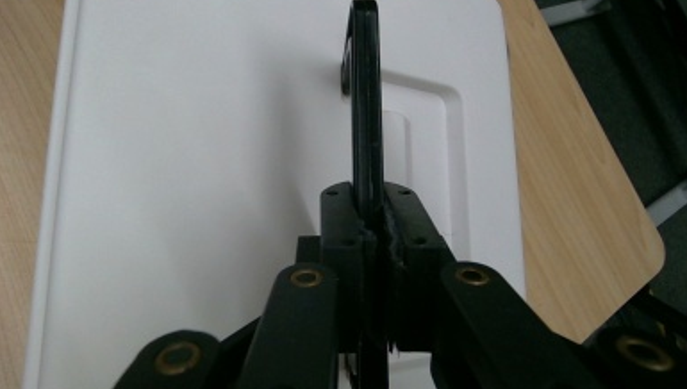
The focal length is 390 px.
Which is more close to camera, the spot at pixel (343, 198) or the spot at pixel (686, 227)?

the spot at pixel (343, 198)

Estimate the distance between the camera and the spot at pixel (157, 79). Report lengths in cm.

about 15.9 cm

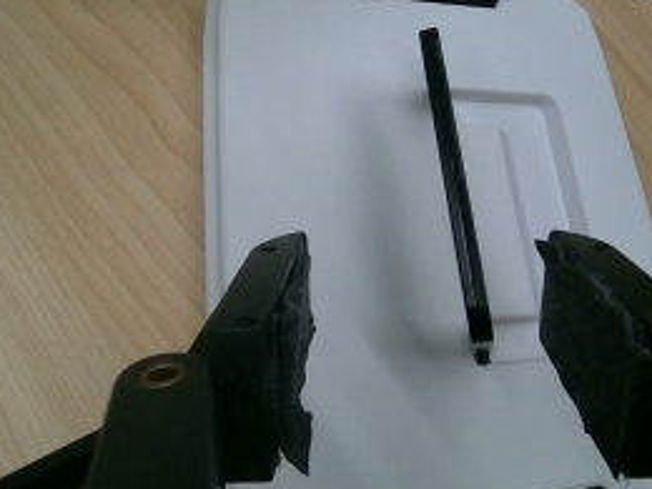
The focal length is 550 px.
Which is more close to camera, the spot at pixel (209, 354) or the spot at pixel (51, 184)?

the spot at pixel (209, 354)

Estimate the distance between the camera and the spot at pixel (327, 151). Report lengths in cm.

about 20.0 cm

